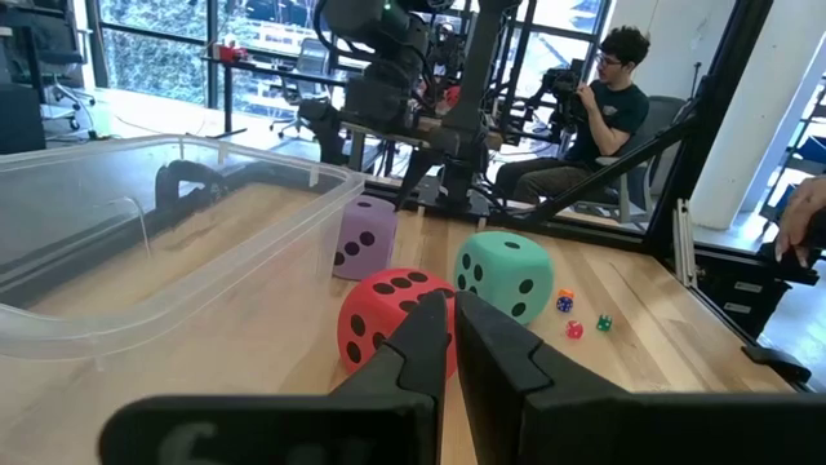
Prompt: Assuming the gripper does not move, does the pink die @ x=574, y=330 need to slide leftward to line up with it?
Response: yep

Prompt: Would the cyan die @ x=503, y=271 be too far for the gripper if its fingertips can move just 20 cm?
Response: yep

Prompt: The red die @ x=385, y=296 is the target. Which way does the pink die @ x=574, y=330 have to move in the image to reach it, right or left?
Response: left

